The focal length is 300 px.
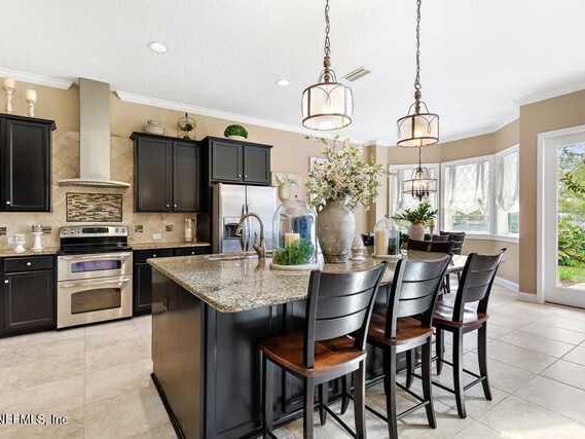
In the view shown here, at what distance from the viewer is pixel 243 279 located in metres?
1.64

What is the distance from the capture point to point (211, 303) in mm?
1204

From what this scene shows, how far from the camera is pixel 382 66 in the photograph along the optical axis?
357 cm

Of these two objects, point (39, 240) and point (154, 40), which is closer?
point (154, 40)

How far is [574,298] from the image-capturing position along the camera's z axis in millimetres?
4314

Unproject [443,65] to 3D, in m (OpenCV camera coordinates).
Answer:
(1.73, -1.77, 3.57)

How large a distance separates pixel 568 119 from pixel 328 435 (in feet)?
16.6

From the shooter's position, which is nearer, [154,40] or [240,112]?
[154,40]

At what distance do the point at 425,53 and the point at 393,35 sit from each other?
585 mm

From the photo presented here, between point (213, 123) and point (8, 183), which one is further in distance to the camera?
point (213, 123)

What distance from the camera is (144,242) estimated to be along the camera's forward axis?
4371 mm

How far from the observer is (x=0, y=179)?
127 inches

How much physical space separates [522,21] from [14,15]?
4.46 meters

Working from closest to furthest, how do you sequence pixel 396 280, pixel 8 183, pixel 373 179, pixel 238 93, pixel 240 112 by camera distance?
pixel 396 280
pixel 373 179
pixel 8 183
pixel 238 93
pixel 240 112

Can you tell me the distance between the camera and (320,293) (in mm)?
1272

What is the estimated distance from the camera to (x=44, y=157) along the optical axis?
343 cm

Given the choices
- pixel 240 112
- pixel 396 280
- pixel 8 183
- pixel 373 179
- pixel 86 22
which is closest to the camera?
pixel 396 280

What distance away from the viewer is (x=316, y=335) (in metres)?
1.32

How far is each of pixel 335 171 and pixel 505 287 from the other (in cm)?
509

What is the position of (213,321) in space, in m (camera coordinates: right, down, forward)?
(-0.39, 0.50, 1.47)

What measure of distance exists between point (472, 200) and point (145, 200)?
20.4 ft

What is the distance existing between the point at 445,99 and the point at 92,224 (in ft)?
17.5

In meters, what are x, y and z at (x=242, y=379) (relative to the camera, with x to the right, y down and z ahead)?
(-0.27, 0.85, 1.60)
